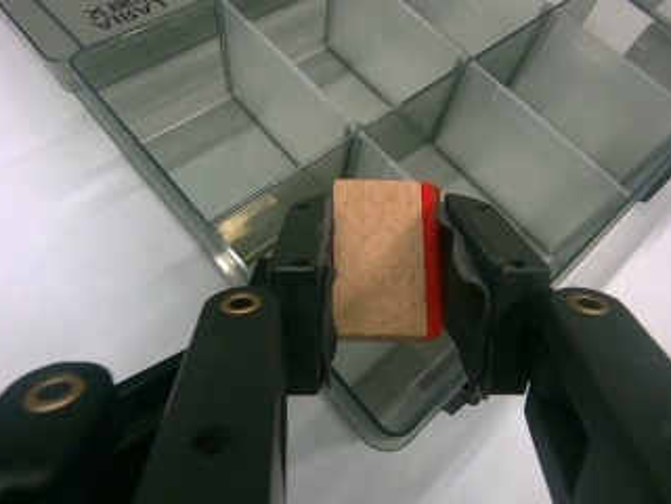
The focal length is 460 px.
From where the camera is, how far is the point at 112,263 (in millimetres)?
146

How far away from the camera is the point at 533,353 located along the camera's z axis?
0.240ft

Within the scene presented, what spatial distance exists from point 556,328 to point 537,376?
11 mm

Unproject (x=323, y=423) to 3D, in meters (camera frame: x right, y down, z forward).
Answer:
(-0.003, 0.049, 0.131)

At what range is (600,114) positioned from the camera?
0.548ft

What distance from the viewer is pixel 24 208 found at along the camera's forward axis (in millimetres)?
151

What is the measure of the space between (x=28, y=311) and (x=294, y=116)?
9.9cm

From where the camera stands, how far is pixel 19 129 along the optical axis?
16.4 centimetres

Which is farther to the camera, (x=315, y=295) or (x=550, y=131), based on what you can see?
(x=550, y=131)

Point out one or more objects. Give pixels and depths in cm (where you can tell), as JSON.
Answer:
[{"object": "smoky clear plastic box", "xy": [544, 158]}, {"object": "small flat block", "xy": [380, 261], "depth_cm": 9.3}]

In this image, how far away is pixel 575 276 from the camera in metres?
0.161

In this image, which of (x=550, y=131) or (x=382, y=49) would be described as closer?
(x=550, y=131)

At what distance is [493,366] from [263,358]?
0.130 feet

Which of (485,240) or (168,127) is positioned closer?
(485,240)

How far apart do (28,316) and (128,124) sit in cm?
7.0

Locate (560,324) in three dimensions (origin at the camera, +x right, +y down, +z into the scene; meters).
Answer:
(0.033, 0.011, 0.065)

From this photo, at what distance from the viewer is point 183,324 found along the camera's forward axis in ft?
0.460

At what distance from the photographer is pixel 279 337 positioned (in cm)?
6.8
